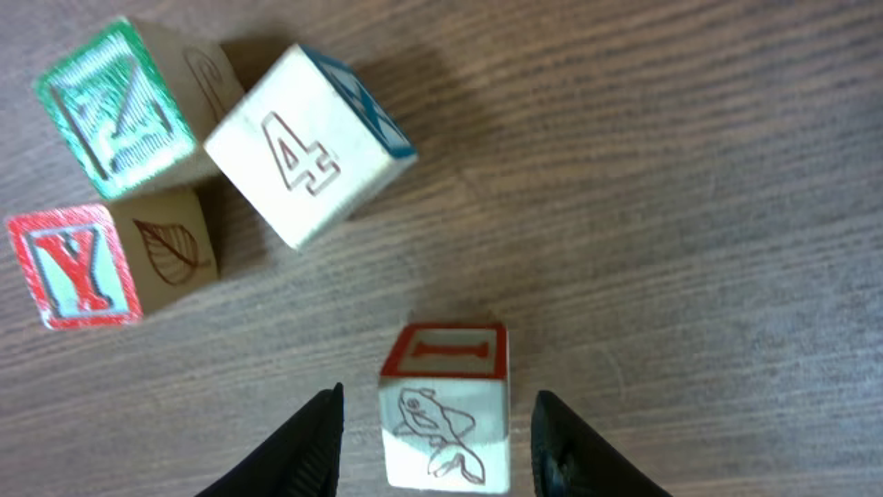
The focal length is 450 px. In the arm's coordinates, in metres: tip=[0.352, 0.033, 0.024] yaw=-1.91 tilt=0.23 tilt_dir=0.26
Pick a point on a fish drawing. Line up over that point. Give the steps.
Fish drawing: pixel (431, 421)
Going straight down, the gripper lands at: (439, 399)
Gap right in the image: about -0.002 m
Gap up in the image: about -0.006 m
Image right, in the arm's axes = (cos(yaw), sin(yaw)) = (cos(-1.91), sin(-1.91)) = (-0.333, -0.943)
Image up, in the arm's axes = (-sin(yaw), cos(yaw)) = (0.943, -0.333)
Move = gap right * image right + gap up * image up = -0.002 * (-0.333, -0.943) + (-0.006) * (0.943, -0.333) = (-0.005, 0.004) m
New position = tip + move = (0.352, 0.033) + (-0.005, 0.004) = (0.347, 0.037) m
Distance to move = sqrt((-0.005)^2 + 0.004^2) = 0.006 m
Lined up before moving (within 0.02 m)? 0.006 < 0.02, so yes
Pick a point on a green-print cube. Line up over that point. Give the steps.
Green-print cube: pixel (140, 94)
Going straight down, the gripper lands at: (439, 399)
Gap right in the image: about -0.064 m
Gap up in the image: about 0.065 m
Image right, in the arm's axes = (cos(yaw), sin(yaw)) = (cos(-1.91), sin(-1.91)) = (-0.333, -0.943)
Image up, in the arm's axes = (-sin(yaw), cos(yaw)) = (0.943, -0.333)
Move = gap right * image right + gap up * image up = -0.064 * (-0.333, -0.943) + 0.065 * (0.943, -0.333) = (0.083, 0.039) m
New position = tip + move = (0.352, 0.033) + (0.083, 0.039) = (0.435, 0.072) m
Distance to move = sqrt(0.083^2 + 0.039^2) = 0.092 m
Lined up before moving (within 0.02 m)? 0.092 >= 0.02, so no
